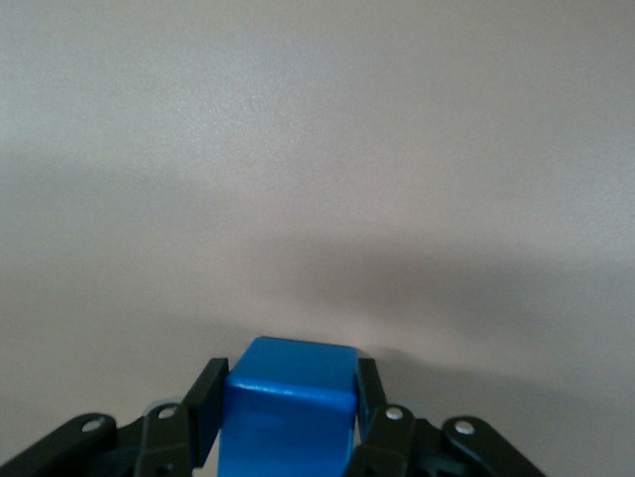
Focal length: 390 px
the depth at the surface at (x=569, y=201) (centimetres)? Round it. 17 centimetres
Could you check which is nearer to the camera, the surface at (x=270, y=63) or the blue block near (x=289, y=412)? The blue block near (x=289, y=412)
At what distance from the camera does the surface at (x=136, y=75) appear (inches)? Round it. 7 inches
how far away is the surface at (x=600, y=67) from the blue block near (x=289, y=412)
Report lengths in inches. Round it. 7 inches
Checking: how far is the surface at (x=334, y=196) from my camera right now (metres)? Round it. 0.18 metres
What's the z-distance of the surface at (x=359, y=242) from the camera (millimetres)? 178 millimetres
